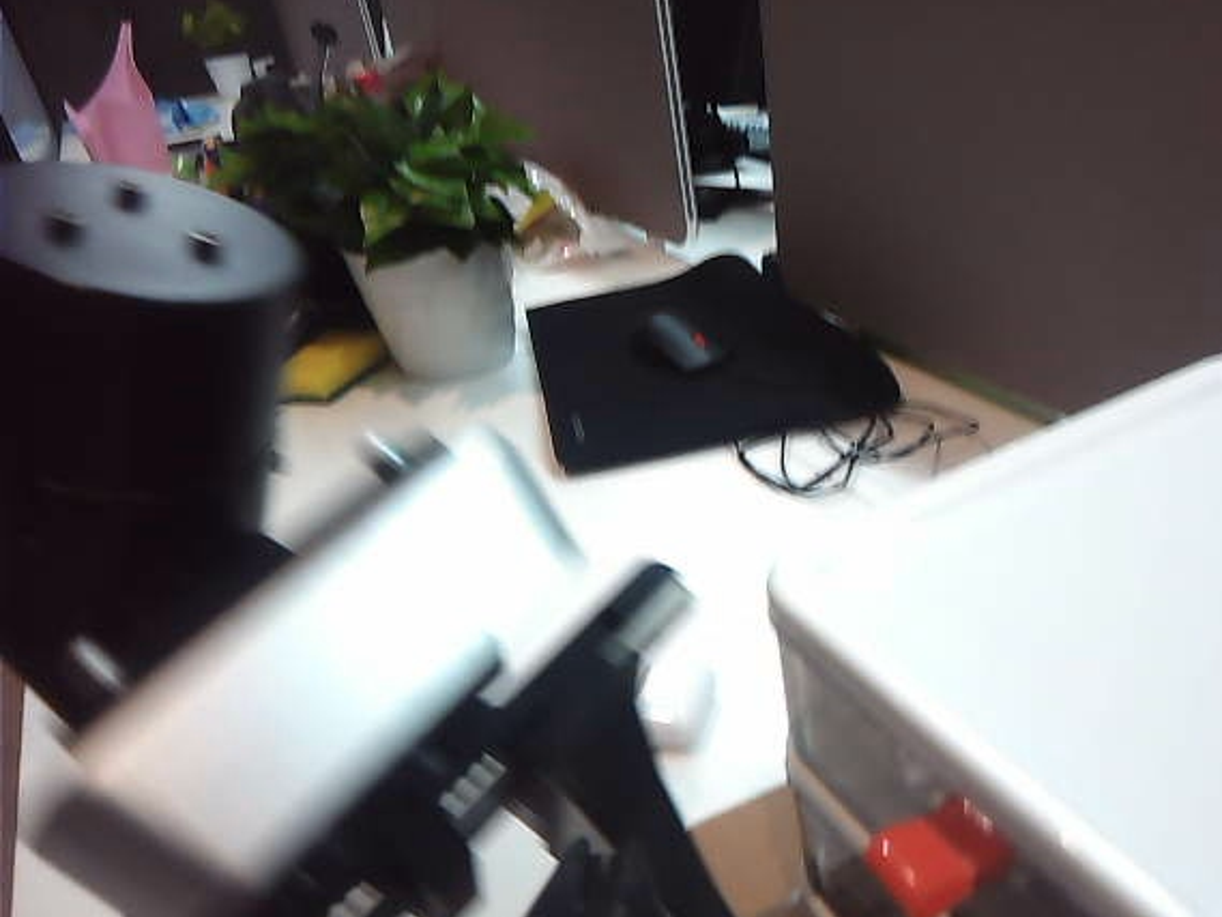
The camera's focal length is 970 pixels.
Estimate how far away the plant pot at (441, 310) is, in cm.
90.6
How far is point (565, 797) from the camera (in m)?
0.20
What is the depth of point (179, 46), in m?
2.89
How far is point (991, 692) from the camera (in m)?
0.18
